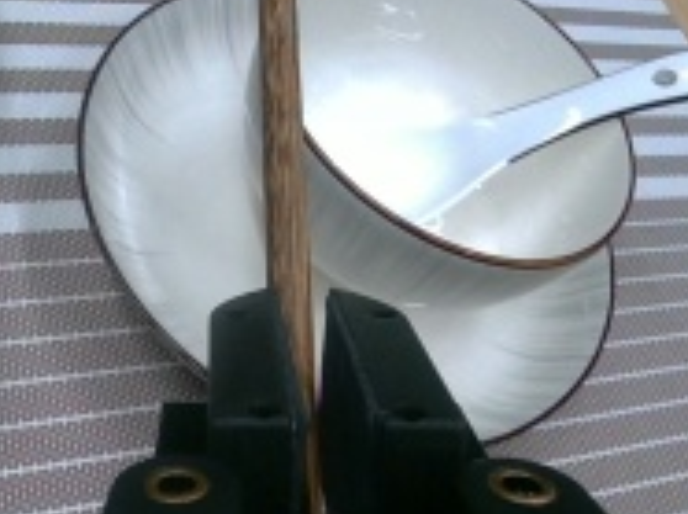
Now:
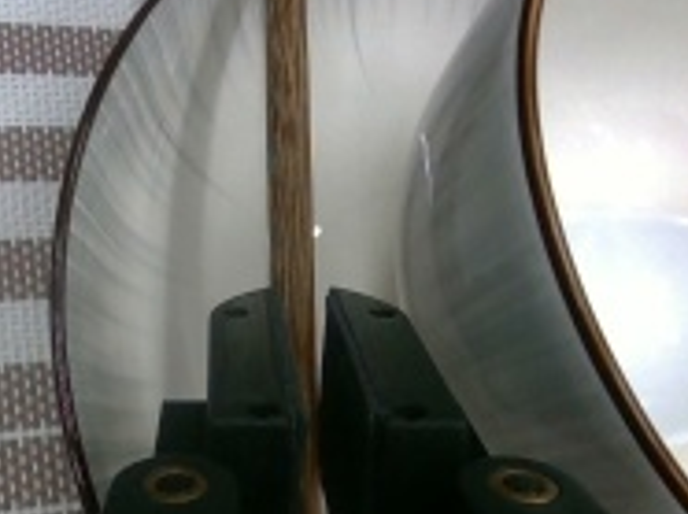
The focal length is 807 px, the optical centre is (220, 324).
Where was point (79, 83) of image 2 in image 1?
[81, 96]
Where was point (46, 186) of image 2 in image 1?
[67, 147]
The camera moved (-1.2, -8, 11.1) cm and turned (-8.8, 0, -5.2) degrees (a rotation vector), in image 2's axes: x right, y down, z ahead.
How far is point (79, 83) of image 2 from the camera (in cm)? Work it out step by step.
Match in image 1: (81, 96)
Lens distortion: small
Corrected for the turn = (81, 96) rotated by (8.8, 0, 5.2) degrees = (101, -58)
Parallax in y = -58 - 83 = -141 px
Pixels from centre = -58 - 324 = -382 px
Depth = (focal length * move down - pixels from centre * move ahead) / parallax = (807 * (-8) - (-382) * 11.1) / (-141) = (-6456 - (-4240.2)) / (-141) = -2215.8 / (-141) = 15.7 cm
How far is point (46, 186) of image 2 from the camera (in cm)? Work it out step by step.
Match in image 1: (67, 147)
Lens distortion: small
Corrected for the turn = (67, 147) rotated by (8.8, 0, 5.2) degrees = (83, -3)
Parallax in y = -3 - 186 = -189 px
Pixels from centre = -3 - 324 = -327 px
Depth = (focal length * move down - pixels from centre * move ahead) / parallax = (807 * (-8) - (-327) * 11.1) / (-189) = (-6456 - (-3629.7)) / (-189) = -2826.3 / (-189) = 15.0 cm
